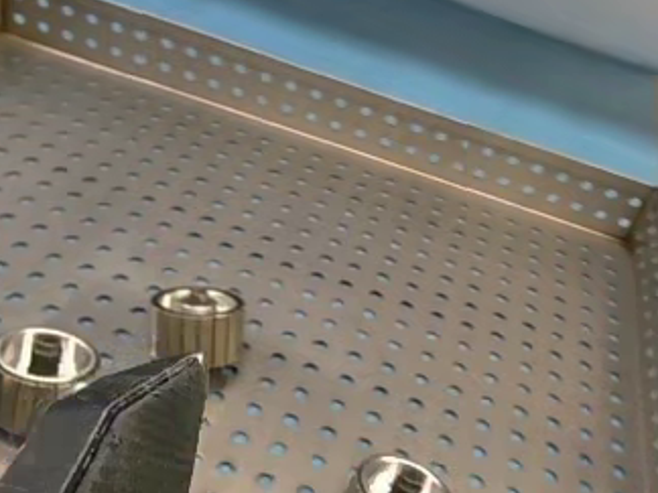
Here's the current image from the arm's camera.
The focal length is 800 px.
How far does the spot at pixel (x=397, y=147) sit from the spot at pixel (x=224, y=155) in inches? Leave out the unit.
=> 3.9
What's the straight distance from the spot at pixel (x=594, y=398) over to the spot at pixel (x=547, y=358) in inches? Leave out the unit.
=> 1.1
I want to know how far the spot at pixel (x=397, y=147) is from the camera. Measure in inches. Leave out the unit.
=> 18.4
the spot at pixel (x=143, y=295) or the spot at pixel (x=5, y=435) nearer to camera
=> spot at pixel (x=5, y=435)
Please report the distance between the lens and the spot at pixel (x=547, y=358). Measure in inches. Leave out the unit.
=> 14.5
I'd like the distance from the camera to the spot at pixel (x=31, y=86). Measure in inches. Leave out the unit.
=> 17.8
